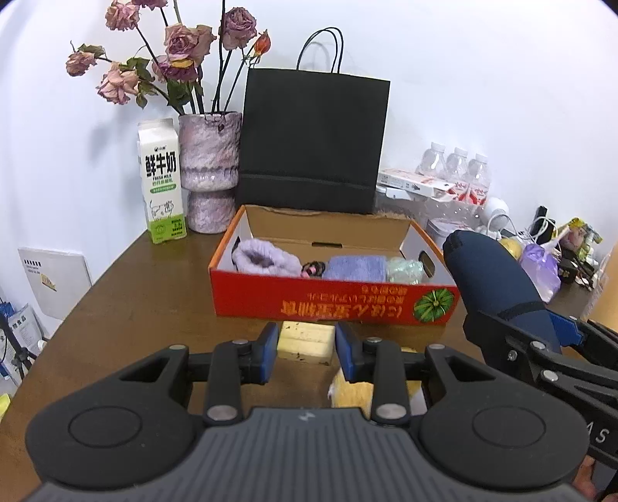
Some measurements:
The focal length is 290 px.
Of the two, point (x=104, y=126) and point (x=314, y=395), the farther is point (x=104, y=126).
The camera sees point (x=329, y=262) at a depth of 0.47 meters.
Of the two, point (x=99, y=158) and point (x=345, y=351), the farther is point (x=99, y=158).
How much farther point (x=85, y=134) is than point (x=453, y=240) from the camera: 0.37 meters.
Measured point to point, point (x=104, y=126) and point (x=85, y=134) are 0.08 meters apart.
